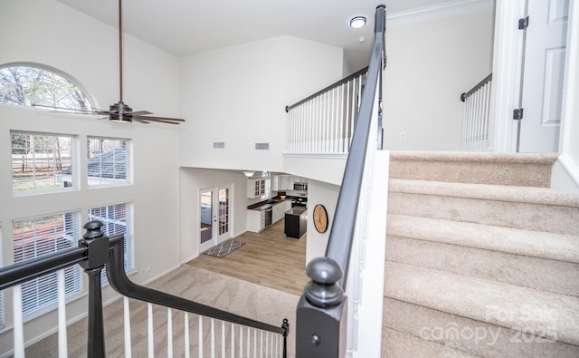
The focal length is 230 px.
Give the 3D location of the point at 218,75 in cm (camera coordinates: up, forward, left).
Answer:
(238, 538, 164)

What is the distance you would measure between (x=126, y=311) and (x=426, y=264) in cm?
133

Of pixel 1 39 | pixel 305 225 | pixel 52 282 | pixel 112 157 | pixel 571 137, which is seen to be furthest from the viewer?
pixel 305 225

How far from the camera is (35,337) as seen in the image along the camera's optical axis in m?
3.56

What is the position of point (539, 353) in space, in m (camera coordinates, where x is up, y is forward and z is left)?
(-0.62, 0.83, -0.89)

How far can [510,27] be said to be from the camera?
2139 mm

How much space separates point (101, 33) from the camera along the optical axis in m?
4.26

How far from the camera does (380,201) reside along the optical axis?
49.5 inches

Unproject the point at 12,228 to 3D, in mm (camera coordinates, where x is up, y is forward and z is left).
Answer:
(-719, 3369, 4006)

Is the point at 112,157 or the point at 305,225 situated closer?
the point at 112,157

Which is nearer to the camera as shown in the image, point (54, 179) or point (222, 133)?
point (54, 179)

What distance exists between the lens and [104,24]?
4285mm

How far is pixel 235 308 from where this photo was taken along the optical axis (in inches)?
186

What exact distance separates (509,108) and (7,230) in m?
6.28

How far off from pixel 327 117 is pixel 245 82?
267 cm

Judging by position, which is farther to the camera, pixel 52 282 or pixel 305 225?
pixel 305 225

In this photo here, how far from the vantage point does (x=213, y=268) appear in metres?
6.28

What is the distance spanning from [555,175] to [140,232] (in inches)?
248

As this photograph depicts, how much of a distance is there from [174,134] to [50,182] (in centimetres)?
250

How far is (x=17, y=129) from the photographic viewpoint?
3348mm

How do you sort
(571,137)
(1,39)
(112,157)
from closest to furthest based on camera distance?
(571,137) < (1,39) < (112,157)

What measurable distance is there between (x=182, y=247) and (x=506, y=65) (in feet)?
23.2

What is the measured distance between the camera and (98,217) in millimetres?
4480
